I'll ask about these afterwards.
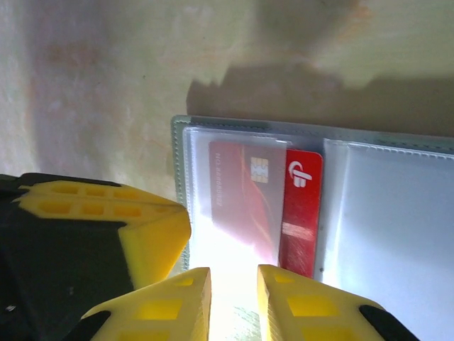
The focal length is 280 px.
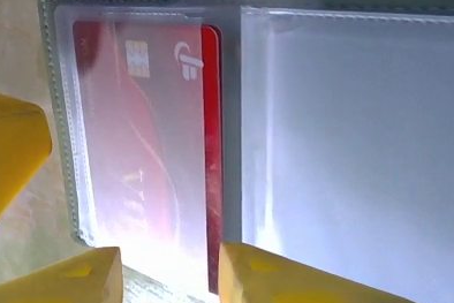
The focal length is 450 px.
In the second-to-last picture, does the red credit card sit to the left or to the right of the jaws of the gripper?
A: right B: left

A

